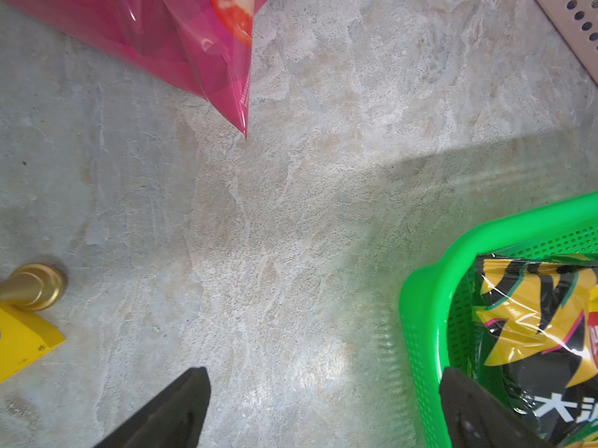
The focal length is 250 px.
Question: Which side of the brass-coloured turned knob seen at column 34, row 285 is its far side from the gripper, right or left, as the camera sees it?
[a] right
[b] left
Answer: b

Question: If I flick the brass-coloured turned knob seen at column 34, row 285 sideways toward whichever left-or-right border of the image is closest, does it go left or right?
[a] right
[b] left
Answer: b

